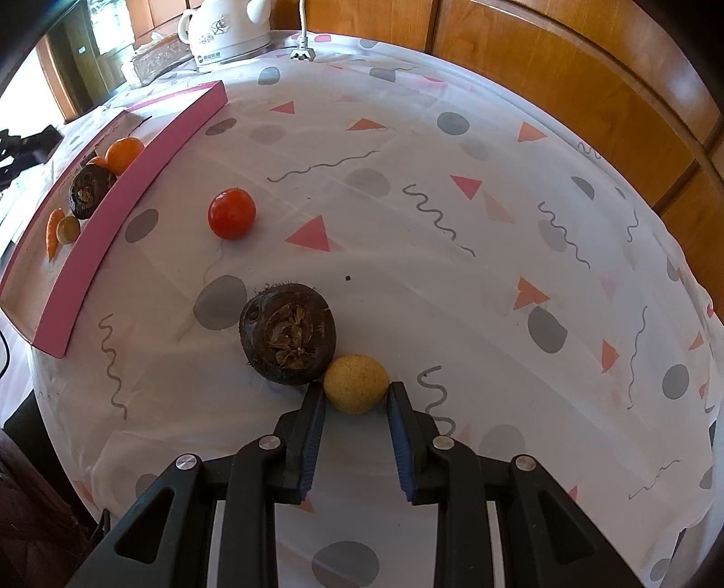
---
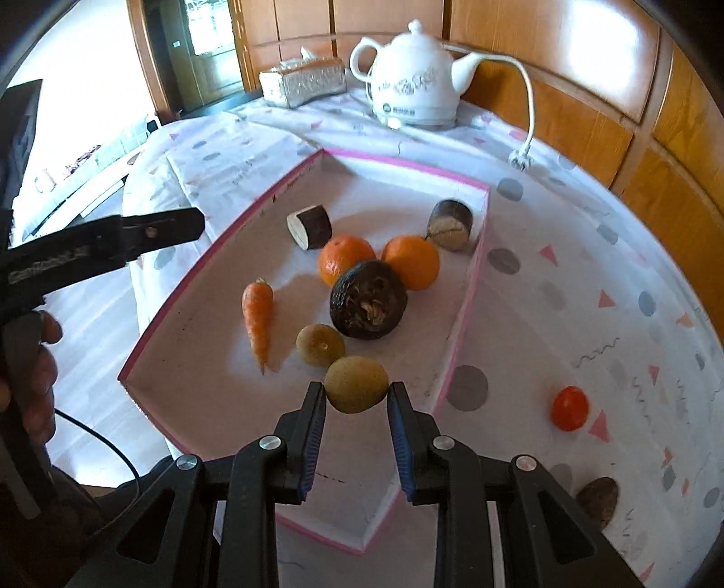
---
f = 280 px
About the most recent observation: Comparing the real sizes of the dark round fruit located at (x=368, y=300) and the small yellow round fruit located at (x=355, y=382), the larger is the dark round fruit.
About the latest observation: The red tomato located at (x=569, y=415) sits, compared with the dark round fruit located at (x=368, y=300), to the right in the photo.
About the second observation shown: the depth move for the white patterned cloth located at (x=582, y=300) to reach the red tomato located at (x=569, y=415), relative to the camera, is closer
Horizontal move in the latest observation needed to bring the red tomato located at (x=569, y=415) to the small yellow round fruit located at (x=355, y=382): left.
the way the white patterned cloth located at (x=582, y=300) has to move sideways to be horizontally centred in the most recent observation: left.
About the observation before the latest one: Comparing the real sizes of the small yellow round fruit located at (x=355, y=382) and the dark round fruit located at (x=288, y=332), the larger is the dark round fruit.
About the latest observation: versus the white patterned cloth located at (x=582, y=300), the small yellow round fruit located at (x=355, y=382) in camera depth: closer
